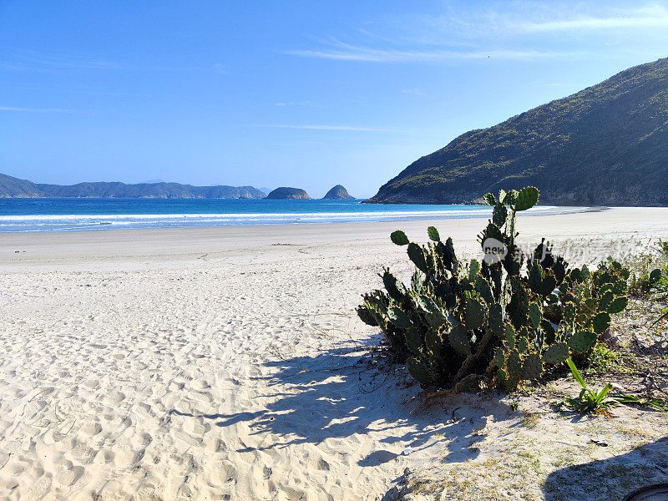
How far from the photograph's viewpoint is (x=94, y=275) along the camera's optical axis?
1004 centimetres

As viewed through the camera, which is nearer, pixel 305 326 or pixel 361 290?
pixel 305 326

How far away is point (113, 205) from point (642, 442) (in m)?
91.1

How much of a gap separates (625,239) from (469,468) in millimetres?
13643

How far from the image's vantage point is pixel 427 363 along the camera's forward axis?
11.1ft

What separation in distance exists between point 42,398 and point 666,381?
554 cm

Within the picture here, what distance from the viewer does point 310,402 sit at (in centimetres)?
366

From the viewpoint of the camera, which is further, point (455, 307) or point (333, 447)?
point (455, 307)

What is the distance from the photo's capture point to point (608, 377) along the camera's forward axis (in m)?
3.33

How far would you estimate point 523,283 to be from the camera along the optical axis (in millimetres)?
3895

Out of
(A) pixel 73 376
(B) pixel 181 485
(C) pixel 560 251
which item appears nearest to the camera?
(B) pixel 181 485

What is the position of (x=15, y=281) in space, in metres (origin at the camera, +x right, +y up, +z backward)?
(-7.47, -0.73, -9.13)

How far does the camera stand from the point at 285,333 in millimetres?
5516

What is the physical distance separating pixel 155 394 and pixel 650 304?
602 cm

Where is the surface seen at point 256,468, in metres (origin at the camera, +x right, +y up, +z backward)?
(-0.55, -1.55, -2.78)

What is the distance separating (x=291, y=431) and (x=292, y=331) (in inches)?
94.9

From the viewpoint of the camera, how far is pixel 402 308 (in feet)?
13.8

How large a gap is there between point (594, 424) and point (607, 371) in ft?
3.55

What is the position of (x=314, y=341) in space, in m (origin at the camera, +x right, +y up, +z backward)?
(-0.26, -1.22, -5.20)

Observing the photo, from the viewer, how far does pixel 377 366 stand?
4277 mm

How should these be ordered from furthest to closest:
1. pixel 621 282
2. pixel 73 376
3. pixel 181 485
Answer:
pixel 73 376, pixel 621 282, pixel 181 485

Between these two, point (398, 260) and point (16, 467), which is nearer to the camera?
point (16, 467)

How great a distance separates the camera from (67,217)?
35000 mm
